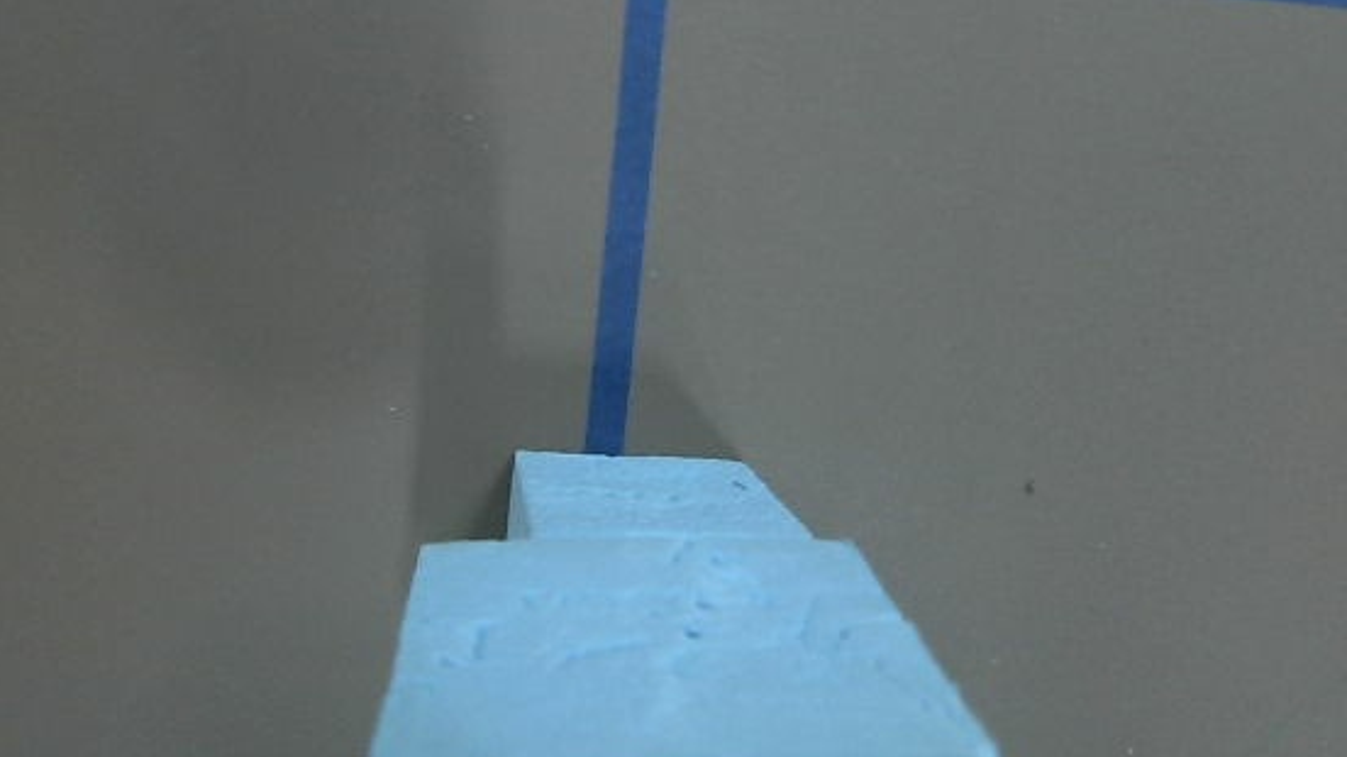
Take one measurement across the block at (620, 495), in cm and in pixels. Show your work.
Physical span ~ 5.9 cm
Opposite edges: (513, 495), (772, 495)
Apparent span = 772 - 513 = 259 px
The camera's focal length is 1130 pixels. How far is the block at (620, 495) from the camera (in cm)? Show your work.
Distance = focal length * physical span / apparent span = 1130 * 5.9 / 259 = 25.7 cm
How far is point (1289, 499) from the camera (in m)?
0.30
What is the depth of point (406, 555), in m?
0.28
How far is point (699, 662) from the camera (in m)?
0.13
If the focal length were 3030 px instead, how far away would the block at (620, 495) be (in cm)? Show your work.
Distance = focal length * physical span / apparent span = 3030 * 5.9 / 259 = 69.0 cm
